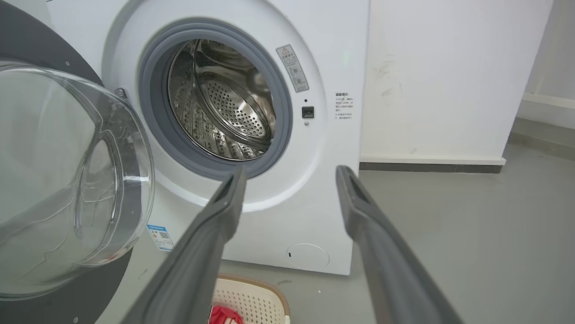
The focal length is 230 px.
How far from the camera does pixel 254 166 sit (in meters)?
0.52

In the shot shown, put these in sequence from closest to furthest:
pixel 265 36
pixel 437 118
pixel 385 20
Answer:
pixel 265 36 → pixel 385 20 → pixel 437 118

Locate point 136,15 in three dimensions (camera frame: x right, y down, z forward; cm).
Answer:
(-27.9, -27.0, 40.4)

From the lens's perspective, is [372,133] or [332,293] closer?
[332,293]

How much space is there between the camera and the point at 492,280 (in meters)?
0.60

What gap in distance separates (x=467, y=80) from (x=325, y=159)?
0.77 m

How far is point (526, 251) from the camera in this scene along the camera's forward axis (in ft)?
2.15

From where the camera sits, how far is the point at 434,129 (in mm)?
945

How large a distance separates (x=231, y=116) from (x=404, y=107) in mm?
695

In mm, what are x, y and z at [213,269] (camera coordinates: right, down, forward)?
(-24, 35, 75)

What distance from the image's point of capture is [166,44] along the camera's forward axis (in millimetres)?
421

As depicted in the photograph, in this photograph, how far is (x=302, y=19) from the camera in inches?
13.39

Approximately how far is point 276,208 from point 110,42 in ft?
1.59

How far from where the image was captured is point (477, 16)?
73.1 centimetres

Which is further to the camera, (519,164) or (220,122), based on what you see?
(519,164)

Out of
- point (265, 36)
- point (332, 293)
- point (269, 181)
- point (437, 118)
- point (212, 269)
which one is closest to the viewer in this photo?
point (212, 269)

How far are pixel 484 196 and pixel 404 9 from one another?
2.499 ft

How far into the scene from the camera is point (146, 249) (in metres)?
0.80

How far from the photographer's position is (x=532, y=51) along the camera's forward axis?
2.453 feet

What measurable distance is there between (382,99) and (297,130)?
0.63 m

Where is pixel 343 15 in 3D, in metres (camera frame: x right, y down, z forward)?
(0.081, -0.213, 0.327)

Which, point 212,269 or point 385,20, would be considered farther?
point 385,20

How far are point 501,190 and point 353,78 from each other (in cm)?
96.0
